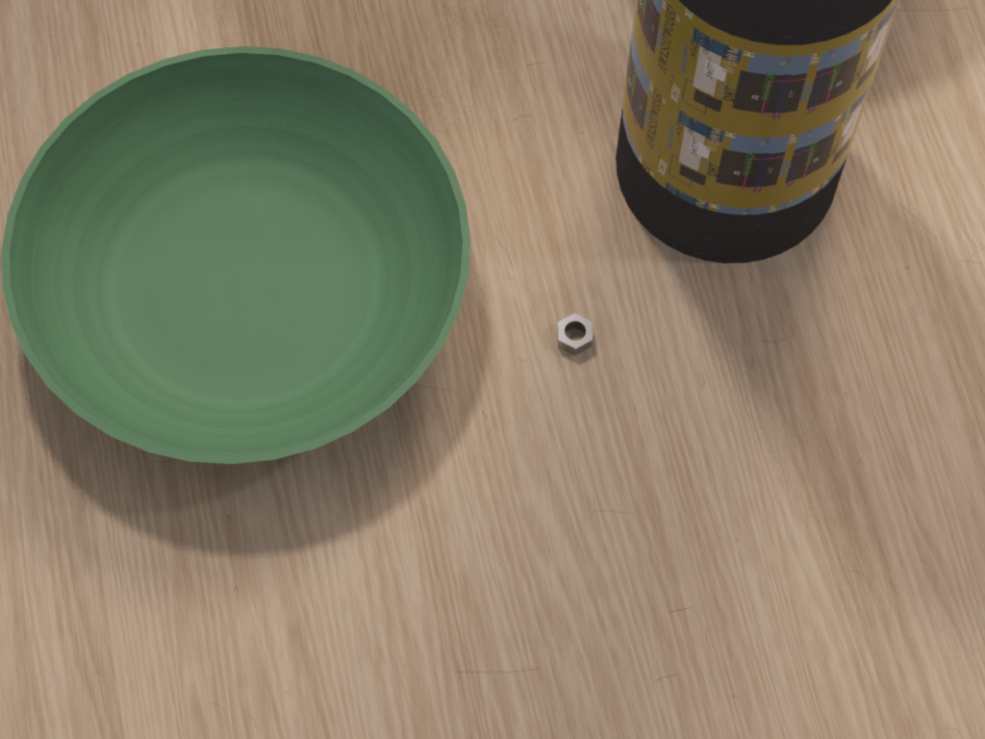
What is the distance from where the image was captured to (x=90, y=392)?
0.776 metres

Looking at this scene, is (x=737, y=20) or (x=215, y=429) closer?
(x=737, y=20)

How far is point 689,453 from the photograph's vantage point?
79.4cm

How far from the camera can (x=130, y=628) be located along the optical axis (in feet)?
2.506

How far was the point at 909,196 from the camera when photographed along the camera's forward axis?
83.9 centimetres

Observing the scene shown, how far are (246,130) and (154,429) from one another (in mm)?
133

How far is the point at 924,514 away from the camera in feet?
2.577

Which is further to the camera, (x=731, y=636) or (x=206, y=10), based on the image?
(x=206, y=10)

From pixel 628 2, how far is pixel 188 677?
0.328m

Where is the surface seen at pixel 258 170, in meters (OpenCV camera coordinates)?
(-0.091, -0.077, 0.835)

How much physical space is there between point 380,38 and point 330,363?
0.482 ft

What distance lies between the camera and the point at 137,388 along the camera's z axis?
0.790 m

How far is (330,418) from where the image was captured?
77.6 centimetres

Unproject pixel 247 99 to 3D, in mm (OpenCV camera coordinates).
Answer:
(-95, -105, 830)

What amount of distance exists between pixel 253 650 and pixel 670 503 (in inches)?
6.33

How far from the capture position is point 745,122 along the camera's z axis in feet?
2.396
